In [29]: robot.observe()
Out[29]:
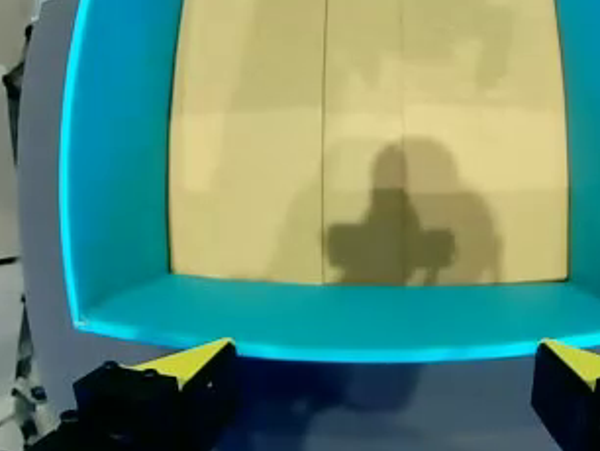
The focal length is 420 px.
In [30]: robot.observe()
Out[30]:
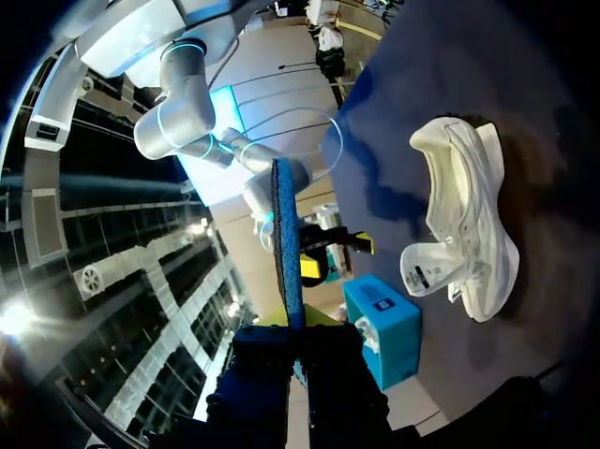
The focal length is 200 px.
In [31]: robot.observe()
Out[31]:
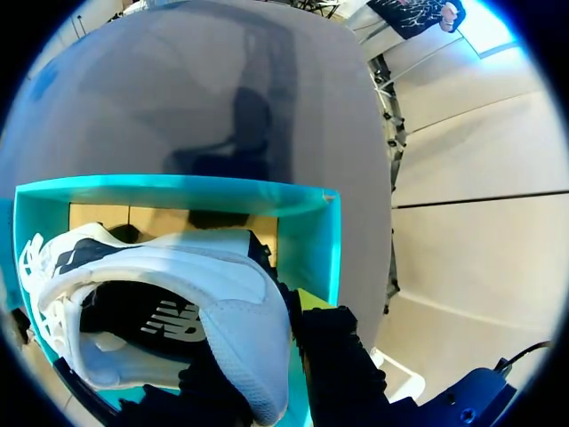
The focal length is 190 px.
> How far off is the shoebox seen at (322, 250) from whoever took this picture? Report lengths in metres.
Roughly 0.139 meters.
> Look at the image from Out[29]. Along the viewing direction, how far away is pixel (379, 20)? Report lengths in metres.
I'd estimate 0.319 meters.
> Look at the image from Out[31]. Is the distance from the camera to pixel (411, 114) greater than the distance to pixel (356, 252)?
yes
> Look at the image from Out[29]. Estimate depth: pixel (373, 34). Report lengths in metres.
I'd estimate 0.321 meters.
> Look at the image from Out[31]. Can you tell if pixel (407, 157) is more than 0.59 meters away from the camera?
yes
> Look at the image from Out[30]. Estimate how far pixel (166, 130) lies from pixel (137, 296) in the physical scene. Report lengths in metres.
Just about 4.197 meters.
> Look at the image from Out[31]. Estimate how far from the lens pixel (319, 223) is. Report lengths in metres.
I'd estimate 0.145 meters.
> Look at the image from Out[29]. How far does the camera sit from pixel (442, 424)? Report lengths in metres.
Pixel (442, 424) sits about 0.342 meters away.
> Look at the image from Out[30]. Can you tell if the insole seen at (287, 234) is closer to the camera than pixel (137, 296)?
yes
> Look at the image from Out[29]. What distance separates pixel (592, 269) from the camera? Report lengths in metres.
I'd say 0.257 meters.
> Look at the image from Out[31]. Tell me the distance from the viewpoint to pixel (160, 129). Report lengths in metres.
Looks like 0.213 meters.
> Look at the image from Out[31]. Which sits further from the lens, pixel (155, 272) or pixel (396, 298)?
Pixel (396, 298) is further away.
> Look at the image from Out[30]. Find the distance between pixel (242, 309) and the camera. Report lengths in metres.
Close to 6.248 meters.
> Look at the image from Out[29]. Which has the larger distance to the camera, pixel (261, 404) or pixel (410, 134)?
Pixel (261, 404) sits farther back.
